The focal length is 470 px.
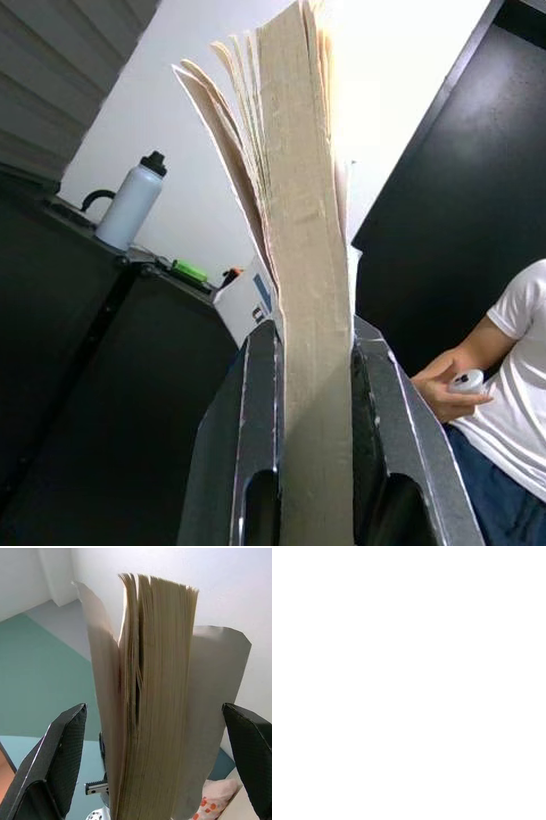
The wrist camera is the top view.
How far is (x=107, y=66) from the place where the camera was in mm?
1207

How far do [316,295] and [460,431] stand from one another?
1.05 meters

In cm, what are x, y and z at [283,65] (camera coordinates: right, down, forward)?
(0.3, -5.1, 11.3)

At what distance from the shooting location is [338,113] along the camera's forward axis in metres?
0.11

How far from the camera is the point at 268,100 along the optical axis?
0.11 metres

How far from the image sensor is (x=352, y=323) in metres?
0.09

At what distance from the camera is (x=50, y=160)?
119.6 centimetres

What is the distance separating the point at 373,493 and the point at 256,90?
92 millimetres

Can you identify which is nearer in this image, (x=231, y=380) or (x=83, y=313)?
(x=231, y=380)

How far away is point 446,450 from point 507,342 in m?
1.11

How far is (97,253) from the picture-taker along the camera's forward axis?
0.94 m

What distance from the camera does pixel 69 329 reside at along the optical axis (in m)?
0.95

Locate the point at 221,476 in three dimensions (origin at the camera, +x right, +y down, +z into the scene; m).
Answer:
(-0.007, 0.028, 0.064)

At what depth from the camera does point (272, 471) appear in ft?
0.21

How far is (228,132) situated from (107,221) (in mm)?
961

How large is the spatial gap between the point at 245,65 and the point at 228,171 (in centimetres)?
2.7

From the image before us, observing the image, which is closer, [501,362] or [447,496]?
[447,496]

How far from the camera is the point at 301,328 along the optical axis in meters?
0.09

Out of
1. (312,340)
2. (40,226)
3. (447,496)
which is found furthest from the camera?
(40,226)

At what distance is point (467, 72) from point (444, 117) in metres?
0.13

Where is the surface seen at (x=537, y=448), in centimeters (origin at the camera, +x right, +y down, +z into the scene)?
(54.7, 36.4, 95.5)

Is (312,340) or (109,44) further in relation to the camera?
(109,44)

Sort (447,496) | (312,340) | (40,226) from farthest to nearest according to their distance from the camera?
(40,226)
(312,340)
(447,496)
